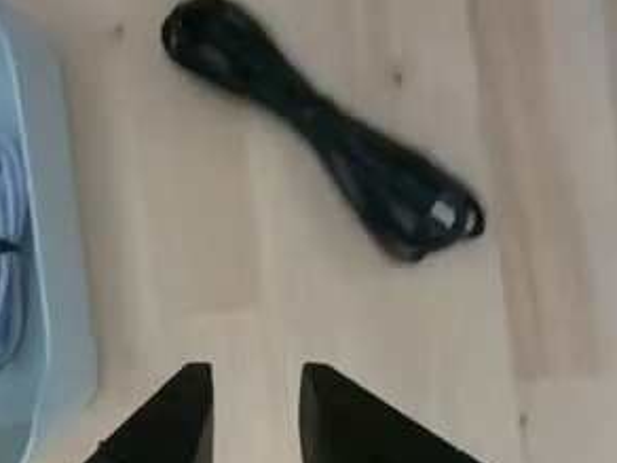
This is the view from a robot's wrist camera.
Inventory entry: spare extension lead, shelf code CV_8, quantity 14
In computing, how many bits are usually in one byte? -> Eight bits
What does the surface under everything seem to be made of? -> Light-coloured wood
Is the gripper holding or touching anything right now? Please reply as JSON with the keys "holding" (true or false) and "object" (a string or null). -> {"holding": false, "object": null}
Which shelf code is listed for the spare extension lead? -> CV_8
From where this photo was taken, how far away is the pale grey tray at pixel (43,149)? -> ~10.3 in.
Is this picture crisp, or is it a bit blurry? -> A bit blurry
